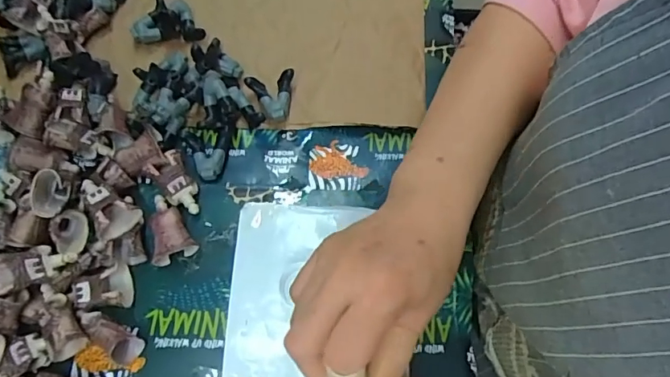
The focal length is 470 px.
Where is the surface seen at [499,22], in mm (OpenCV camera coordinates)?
(107, -108, 308)

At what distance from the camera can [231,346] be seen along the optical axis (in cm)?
31.4

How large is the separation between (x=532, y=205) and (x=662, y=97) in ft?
0.26

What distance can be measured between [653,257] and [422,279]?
0.321 feet

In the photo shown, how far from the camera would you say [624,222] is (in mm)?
188

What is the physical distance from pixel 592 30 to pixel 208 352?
287 millimetres

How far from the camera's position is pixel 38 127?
13.94 inches

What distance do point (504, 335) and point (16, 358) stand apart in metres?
0.30

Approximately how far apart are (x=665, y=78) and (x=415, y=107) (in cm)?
20.5

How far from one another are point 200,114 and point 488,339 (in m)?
0.27

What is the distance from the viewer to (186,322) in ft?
1.05

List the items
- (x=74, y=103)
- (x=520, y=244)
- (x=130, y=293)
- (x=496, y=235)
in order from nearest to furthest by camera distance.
(x=520, y=244)
(x=496, y=235)
(x=130, y=293)
(x=74, y=103)

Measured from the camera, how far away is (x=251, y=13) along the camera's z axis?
0.42 metres

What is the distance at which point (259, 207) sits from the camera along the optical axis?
352mm

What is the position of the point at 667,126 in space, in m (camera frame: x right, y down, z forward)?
(0.124, -0.023, 0.177)

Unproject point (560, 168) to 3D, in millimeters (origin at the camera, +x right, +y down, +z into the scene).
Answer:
(102, -9, 214)

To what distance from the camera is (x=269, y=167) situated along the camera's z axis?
36.5 cm

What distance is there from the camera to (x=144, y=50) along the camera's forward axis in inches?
15.83

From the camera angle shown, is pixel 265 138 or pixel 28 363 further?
pixel 265 138

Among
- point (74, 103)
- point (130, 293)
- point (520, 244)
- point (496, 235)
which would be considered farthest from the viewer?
point (74, 103)

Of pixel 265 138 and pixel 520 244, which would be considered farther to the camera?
pixel 265 138

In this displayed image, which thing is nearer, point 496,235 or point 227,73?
point 496,235

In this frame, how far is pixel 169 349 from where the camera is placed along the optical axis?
313 millimetres
